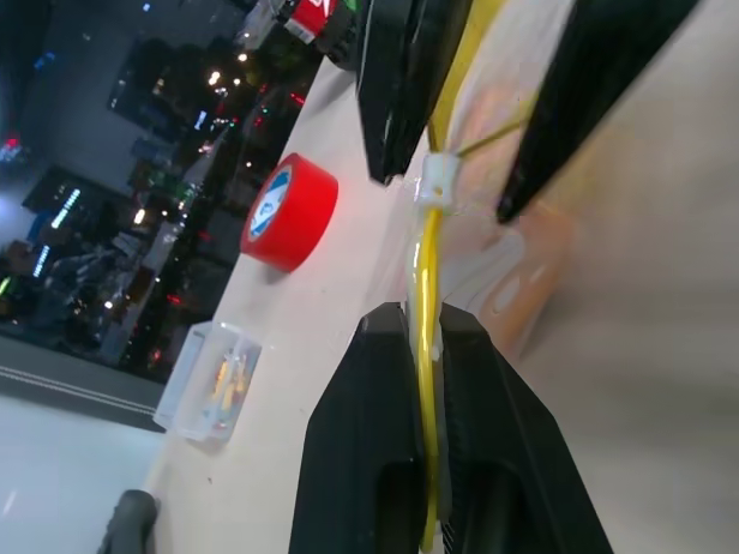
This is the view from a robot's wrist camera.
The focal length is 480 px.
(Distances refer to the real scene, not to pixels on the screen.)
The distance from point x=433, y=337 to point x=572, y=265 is 11.9 centimeters.
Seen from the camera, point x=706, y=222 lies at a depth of 14.3 centimeters.
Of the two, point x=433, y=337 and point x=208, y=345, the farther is point x=208, y=345.
